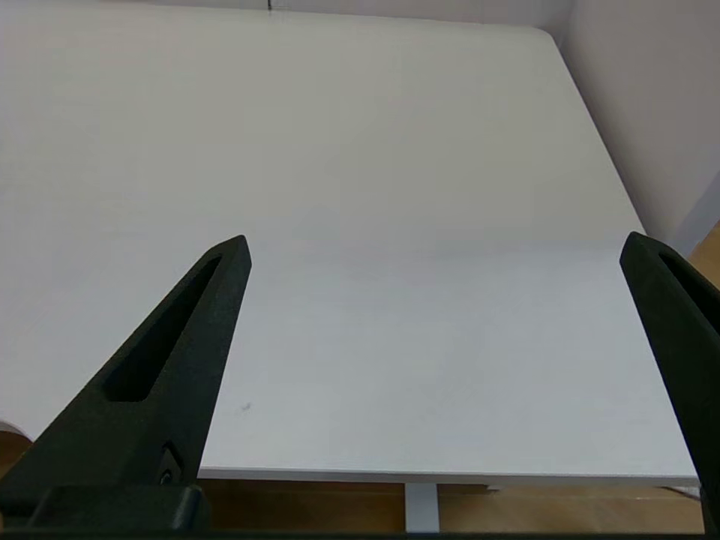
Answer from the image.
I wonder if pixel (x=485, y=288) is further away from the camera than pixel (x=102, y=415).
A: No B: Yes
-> B: Yes
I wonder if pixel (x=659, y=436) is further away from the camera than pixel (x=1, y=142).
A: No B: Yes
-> A: No
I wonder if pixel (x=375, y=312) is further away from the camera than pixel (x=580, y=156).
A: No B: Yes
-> A: No
